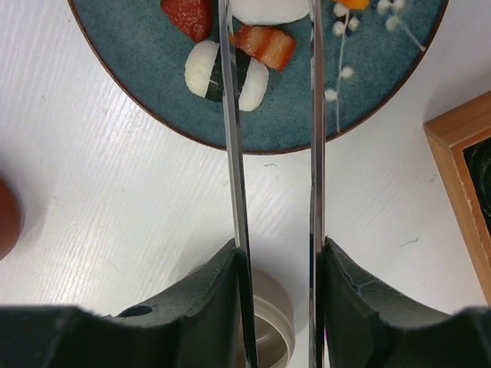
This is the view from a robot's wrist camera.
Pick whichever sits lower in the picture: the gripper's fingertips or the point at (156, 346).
The point at (156, 346).

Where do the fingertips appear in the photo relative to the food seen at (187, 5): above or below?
Below.

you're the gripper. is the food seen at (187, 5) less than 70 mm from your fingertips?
Nope.

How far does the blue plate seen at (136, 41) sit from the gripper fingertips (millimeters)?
Approximately 156 mm.

